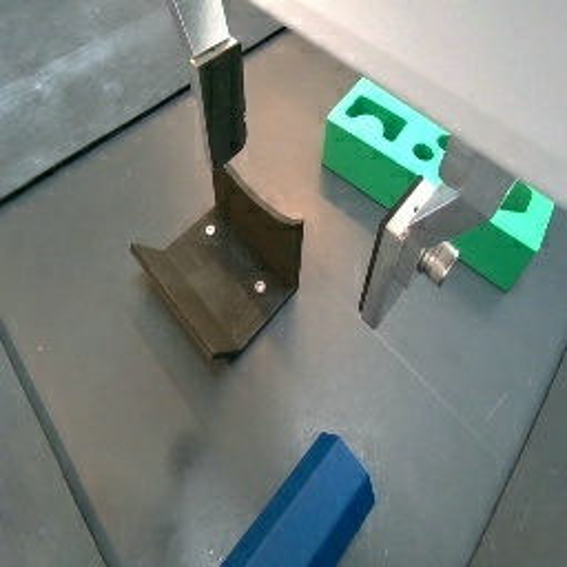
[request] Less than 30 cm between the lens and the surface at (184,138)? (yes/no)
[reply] No.
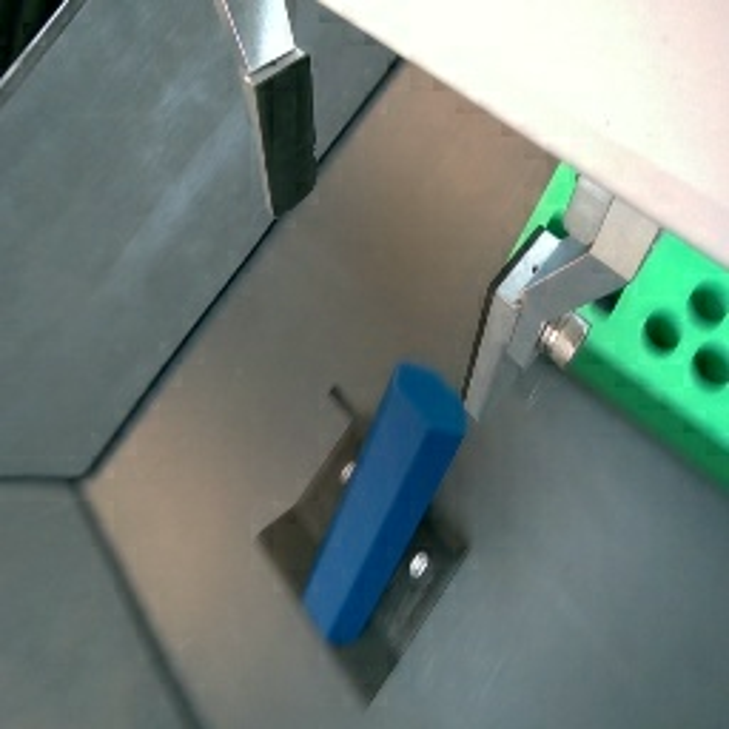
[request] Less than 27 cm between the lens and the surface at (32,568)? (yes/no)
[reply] No.
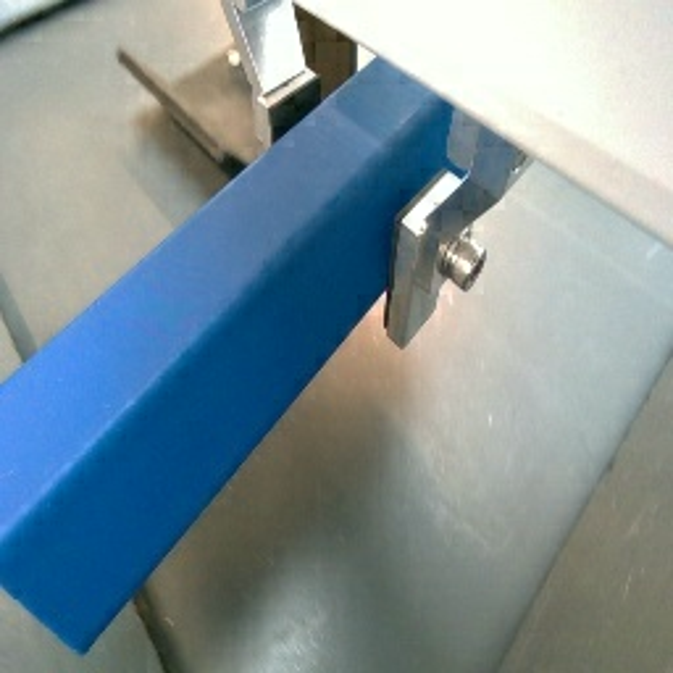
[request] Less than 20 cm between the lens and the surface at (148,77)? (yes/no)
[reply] No.
